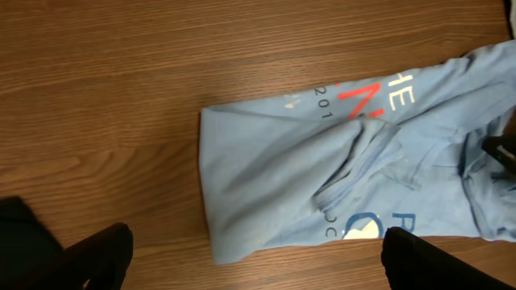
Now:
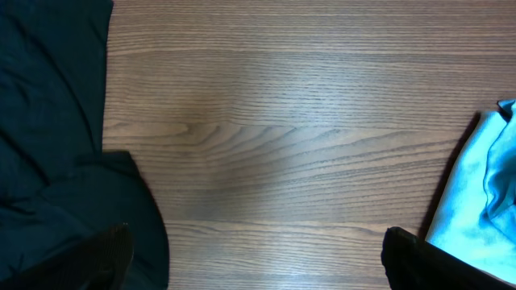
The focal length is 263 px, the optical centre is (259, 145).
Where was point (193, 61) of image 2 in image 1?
[71, 92]
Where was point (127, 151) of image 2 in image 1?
[17, 196]
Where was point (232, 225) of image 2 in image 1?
[146, 250]
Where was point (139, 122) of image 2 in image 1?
[25, 163]
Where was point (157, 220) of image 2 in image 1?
hidden
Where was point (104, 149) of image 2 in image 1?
out of view
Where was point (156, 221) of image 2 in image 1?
hidden
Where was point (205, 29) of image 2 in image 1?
[78, 58]
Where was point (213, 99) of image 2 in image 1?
[100, 127]
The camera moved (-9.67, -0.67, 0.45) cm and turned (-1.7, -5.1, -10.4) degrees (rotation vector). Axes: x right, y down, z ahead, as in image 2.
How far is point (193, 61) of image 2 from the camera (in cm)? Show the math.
Same point in image 1: (71, 92)
Lens distortion: small
With the camera's turn undone = (71, 92) rotated by (1.7, 5.1, 10.4) degrees = (115, 57)
Shift in x = 115 - 193 = -78 px
Pixels from centre = 115 - 259 = -144 px
Depth = (focal length * move right - pixels from centre * move ahead) / shift = (263 * (-9.67) - (-144) * 0.45) / (-78) = (-2543.21 - (-64.8)) / (-78) = -2478.41 / (-78) = 31.8 cm
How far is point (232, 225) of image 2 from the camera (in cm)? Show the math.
Same point in image 1: (146, 250)
Lens distortion: small
With the camera's turn undone = (146, 250) rotated by (1.7, 5.1, 10.4) degrees = (158, 219)
Shift in x = 158 - 232 = -74 px
Pixels from centre = 158 - 259 = -101 px
Depth = (focal length * move right - pixels from centre * move ahead) / shift = (263 * (-9.67) - (-101) * 0.45) / (-74) = (-2543.21 - (-45.45)) / (-74) = -2497.76 / (-74) = 33.8 cm
